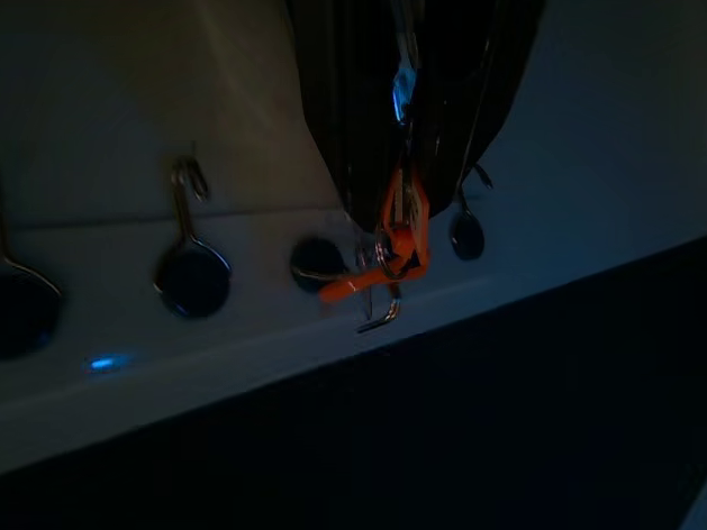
The camera sees the surface at column 132, row 323 at a depth of 12 centimetres.
Comparing the surface at column 155, row 339 and the surface at column 277, row 305, the smaller distance from the camera belongs to the surface at column 155, row 339.
The estimated depth of the surface at column 184, row 213 from the camera is 12 centimetres.
distance from the surface at column 273, row 241 to the surface at column 184, row 213 is roughly 3 centimetres
Straight-line distance, the surface at column 155, row 339 to the surface at column 51, row 239: 3 centimetres.
The distance from the camera to the surface at column 332, row 88 comes out to 7 centimetres.
Measured from the camera, the closer of the surface at column 273, row 241 and the surface at column 51, row 239 is the surface at column 51, row 239.
As the crow flies, the surface at column 332, row 88 to the surface at column 132, row 323 is 8 centimetres.
